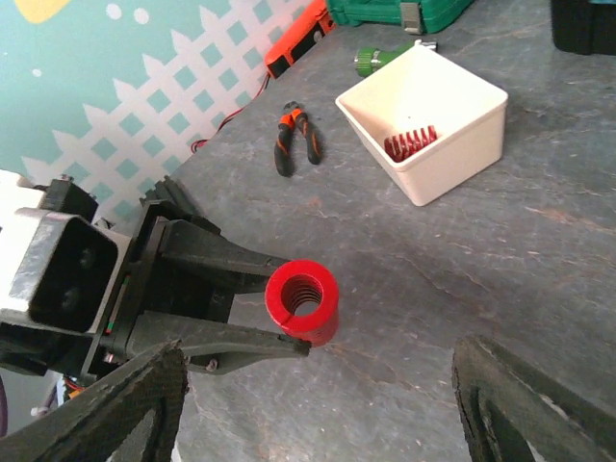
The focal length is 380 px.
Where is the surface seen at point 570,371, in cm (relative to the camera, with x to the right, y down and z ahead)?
(17.1, 9.1, 23.9)

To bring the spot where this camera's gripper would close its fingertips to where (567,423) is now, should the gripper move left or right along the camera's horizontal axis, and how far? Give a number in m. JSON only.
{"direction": "right", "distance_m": 0.037}

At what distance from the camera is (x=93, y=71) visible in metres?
0.559

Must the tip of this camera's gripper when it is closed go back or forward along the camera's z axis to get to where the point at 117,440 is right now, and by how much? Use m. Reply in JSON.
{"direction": "back", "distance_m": 0.029}

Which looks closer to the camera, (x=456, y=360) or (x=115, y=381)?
(x=115, y=381)

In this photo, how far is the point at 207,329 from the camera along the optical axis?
0.563ft

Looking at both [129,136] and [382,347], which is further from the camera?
[129,136]

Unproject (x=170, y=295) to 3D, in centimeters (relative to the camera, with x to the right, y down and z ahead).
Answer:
(-7.3, 3.6, 20.2)

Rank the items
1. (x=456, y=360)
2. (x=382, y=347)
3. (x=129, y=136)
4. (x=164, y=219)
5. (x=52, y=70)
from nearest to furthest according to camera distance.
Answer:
1. (x=456, y=360)
2. (x=164, y=219)
3. (x=382, y=347)
4. (x=52, y=70)
5. (x=129, y=136)

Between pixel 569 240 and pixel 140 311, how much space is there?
302mm

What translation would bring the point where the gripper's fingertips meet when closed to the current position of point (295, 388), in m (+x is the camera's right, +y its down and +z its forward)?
(-0.010, 0.103, 0.222)

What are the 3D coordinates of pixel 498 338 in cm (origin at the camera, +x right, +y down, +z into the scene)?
(13.9, 7.9, 26.8)

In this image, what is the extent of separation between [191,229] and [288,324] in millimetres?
81

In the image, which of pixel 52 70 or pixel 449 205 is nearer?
pixel 449 205

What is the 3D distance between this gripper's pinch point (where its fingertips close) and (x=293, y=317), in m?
0.053

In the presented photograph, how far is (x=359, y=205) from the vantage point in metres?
0.401

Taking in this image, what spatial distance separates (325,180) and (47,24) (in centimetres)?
44.3

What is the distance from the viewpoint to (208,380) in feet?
1.187

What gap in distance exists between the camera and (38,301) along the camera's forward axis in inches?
5.09

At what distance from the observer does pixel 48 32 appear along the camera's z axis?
511 mm

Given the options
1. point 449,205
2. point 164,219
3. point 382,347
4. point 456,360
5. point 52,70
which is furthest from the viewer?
point 52,70

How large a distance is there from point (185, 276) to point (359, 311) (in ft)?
0.567

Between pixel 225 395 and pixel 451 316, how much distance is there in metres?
0.214

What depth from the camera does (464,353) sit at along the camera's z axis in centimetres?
8.7

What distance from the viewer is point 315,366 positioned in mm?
320

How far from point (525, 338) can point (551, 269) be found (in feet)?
0.191

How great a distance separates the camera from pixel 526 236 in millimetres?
300
